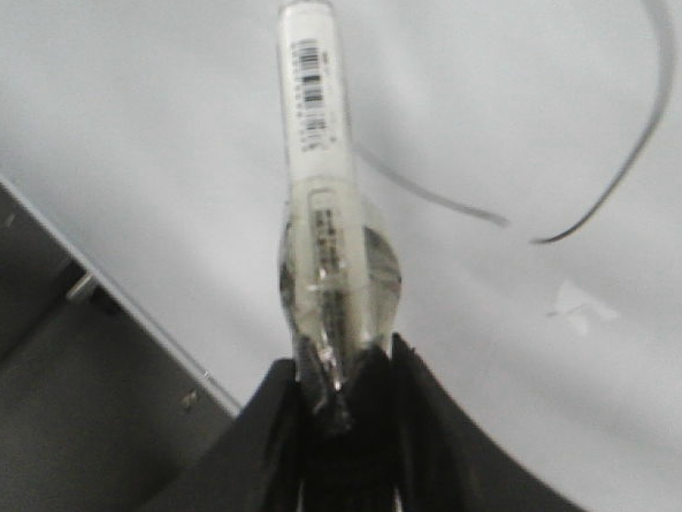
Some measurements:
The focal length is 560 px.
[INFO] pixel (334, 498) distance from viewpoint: 68 mm
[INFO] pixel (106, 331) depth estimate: 1211 mm
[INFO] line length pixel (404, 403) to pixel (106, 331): 1233 mm
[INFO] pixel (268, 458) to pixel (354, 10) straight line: 156 mm
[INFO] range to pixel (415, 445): 82 mm
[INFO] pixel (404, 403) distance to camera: 96 mm
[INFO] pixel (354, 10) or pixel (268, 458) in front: pixel (268, 458)
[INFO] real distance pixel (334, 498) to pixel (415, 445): 18 mm
